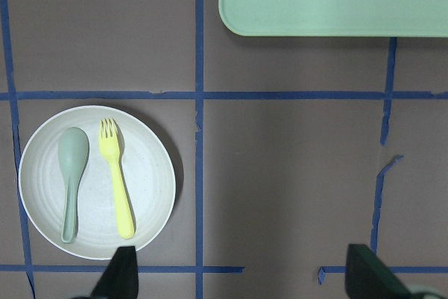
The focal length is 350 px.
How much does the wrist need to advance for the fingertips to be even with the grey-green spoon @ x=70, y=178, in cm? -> 28.4 centimeters or so.
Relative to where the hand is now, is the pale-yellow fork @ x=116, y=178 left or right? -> From what I can see, left.
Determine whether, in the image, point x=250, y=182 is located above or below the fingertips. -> Point x=250, y=182 appears above the fingertips in the image.
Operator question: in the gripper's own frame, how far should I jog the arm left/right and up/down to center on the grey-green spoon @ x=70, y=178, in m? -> Go 0.205 meters left and 0.033 meters down.
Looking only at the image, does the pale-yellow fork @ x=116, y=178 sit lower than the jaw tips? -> No.
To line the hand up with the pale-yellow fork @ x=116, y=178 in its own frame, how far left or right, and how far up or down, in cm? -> The gripper should go 14.5 centimeters left and 3.3 centimeters down.
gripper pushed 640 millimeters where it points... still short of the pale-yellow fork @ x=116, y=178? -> no
